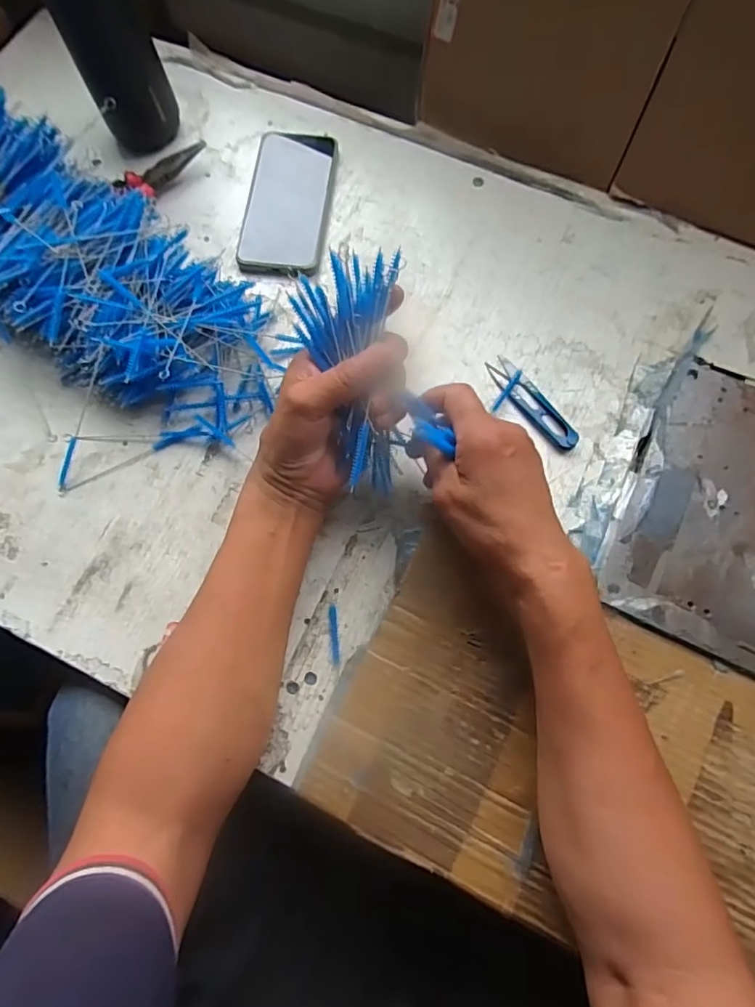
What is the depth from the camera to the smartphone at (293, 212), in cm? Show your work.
Edges: (300, 134), (275, 273)
Physical size across the line of sight: about 13.7 cm
Size in pixels = sqrt((300 - 275)^2 + (273 - 134)^2) = 141 px
Focal length: about 520 px
Depth = focal length * physical size / size in pixels = 520 * 13.7 / 141 = 50.5 cm
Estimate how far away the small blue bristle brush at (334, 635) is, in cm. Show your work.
Edges: (331, 604), (336, 665)
Physical size across the line of sight: about 4.6 cm
Size in pixels = sqrt((336 - 331)^2 + (665 - 604)^2) = 61 px
Depth = focal length * physical size / size in pixels = 520 * 4.6 / 61 = 39.2 cm
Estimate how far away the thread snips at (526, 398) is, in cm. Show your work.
Edges: (487, 362), (569, 451)
Physical size across the line of sight: about 10.3 cm
Size in pixels = sqrt((569 - 487)^2 + (451 - 362)^2) = 121 px
Depth = focal length * physical size / size in pixels = 520 * 10.3 / 121 = 44.3 cm
